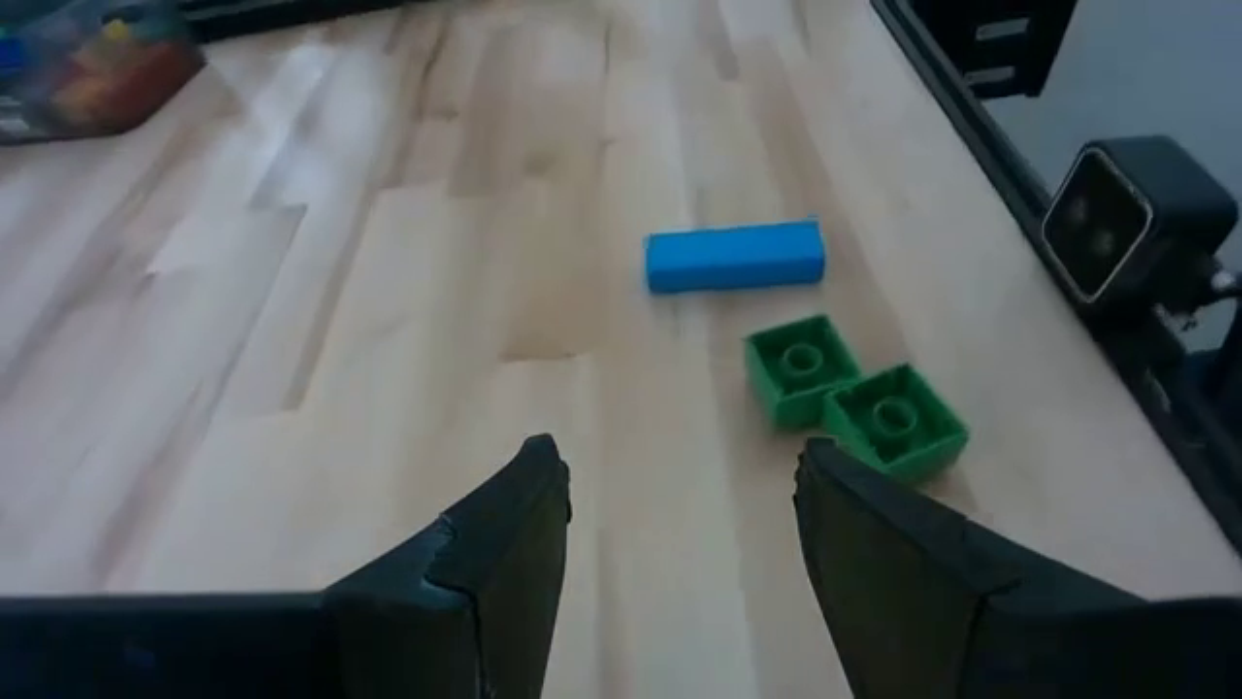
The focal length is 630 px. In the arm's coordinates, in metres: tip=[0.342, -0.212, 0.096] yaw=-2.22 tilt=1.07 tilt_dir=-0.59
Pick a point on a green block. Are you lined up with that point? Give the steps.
Green block: at (800, 360)
Spot straight below the gripper: (699, 645)
Offset right in the image ~ 0.043 m
Offset up in the image ~ 0.089 m
Image right, in the arm's axes = (cos(yaw), sin(yaw)) = (cos(-2.22), sin(-2.22)) = (-0.605, -0.797)
Image up, in the arm's axes = (-sin(yaw), cos(yaw)) = (0.797, -0.605)
Move = offset right * image right + offset up * image up = 0.043 * (-0.605, -0.797) + 0.089 * (0.797, -0.605) = (0.045, -0.088) m
Target = tip + move = (0.342, -0.212) + (0.045, -0.088) = (0.387, -0.300) m
Length of the move = sqrt(0.045**2 + (-0.088)**2) = 0.099 m
Lined up (within 0.02 m)? 0.099 >= 0.02, so no
